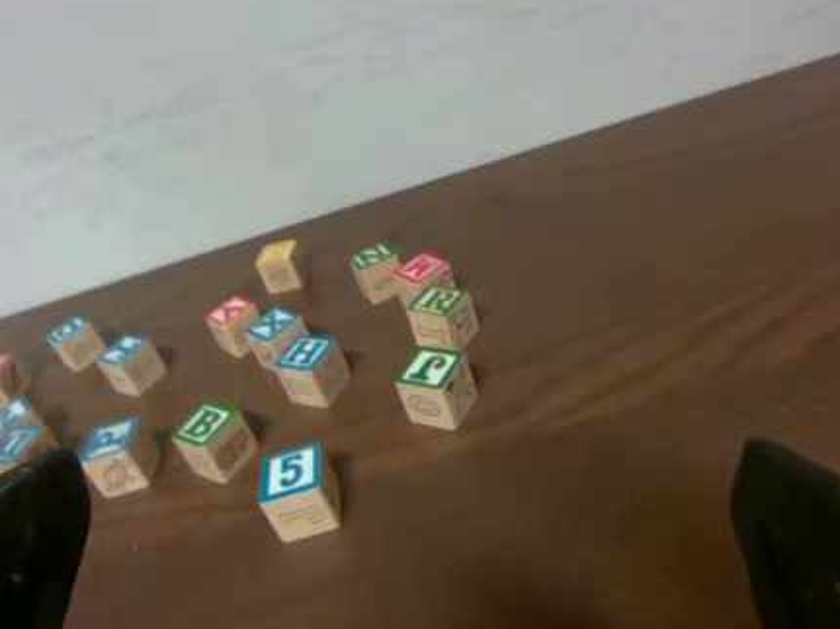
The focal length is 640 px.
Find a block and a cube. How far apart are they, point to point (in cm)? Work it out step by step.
Block: pixel (299, 493), depth ≈ 28.9 cm
Cube: pixel (434, 381), depth ≈ 32.4 cm
Offset across the image ≈ 7.8 cm
Depth offset = 32.4 - 28.9 = 3.5 cm
Total distance = sqrt(offset across the image^2 + depth offset^2) = sqrt(7.8^2 + 3.5^2) = 8.5 cm
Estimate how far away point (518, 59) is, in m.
0.572
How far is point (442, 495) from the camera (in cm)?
30.2
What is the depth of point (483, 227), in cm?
51.1
